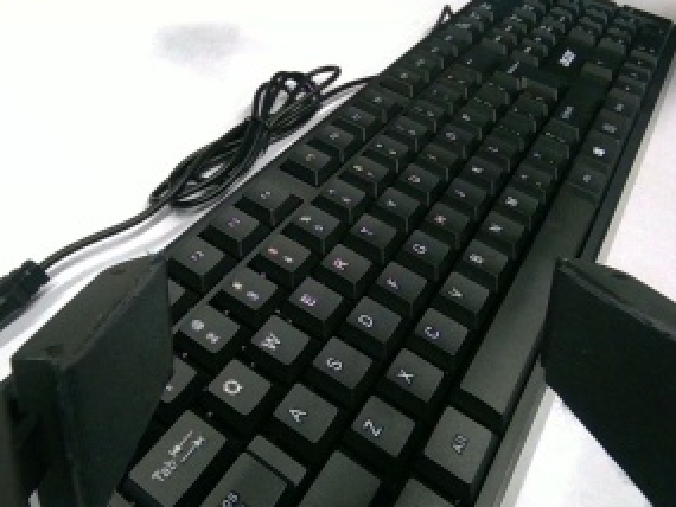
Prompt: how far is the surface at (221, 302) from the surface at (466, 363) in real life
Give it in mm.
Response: about 79 mm

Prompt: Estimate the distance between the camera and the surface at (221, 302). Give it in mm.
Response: about 163 mm

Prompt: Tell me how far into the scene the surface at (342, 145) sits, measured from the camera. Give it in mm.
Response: about 219 mm

